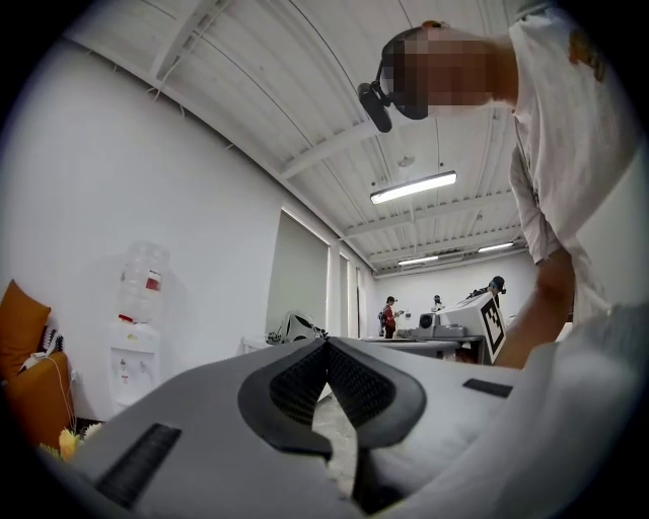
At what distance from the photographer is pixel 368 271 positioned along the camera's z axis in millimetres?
5014

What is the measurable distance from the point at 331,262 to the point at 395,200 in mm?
1755

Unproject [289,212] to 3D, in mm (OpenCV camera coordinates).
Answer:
(-555, -753, 2296)

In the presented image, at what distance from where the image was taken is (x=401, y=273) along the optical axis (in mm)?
4867

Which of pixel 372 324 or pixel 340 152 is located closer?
pixel 340 152

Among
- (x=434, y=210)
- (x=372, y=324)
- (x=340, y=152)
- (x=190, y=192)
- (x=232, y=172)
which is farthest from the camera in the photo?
(x=372, y=324)

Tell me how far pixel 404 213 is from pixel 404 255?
181.2 cm

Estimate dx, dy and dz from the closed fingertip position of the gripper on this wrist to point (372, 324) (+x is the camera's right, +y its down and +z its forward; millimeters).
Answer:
(1480, 1968, 4367)

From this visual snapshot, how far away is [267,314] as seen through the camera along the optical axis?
1.668 m

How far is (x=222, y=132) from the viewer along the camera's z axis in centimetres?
118.8

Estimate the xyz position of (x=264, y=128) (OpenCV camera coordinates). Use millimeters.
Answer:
(-717, -1562, 1400)

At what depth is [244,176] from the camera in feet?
5.188

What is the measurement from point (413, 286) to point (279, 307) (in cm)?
471.0

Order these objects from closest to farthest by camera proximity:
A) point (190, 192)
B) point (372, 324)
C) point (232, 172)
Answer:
point (190, 192) < point (232, 172) < point (372, 324)

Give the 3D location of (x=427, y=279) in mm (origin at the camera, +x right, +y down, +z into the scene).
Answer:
(3509, 645, 4673)

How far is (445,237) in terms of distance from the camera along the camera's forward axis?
11.702ft

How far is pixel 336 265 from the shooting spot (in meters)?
3.361

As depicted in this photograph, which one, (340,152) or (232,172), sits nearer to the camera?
(232,172)

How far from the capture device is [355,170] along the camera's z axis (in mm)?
2018

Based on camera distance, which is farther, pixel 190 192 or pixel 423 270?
pixel 423 270

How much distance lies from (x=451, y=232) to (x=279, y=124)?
14.401ft

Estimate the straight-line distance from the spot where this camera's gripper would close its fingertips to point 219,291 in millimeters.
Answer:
1436

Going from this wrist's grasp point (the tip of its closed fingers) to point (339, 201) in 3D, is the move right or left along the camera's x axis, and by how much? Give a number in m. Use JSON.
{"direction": "right", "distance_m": 0.244}

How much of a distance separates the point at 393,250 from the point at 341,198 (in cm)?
272.3

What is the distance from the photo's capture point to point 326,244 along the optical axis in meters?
3.253

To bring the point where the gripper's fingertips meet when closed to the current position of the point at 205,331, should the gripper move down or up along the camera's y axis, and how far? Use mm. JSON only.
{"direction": "down", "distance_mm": 526}

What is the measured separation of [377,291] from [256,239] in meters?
4.771
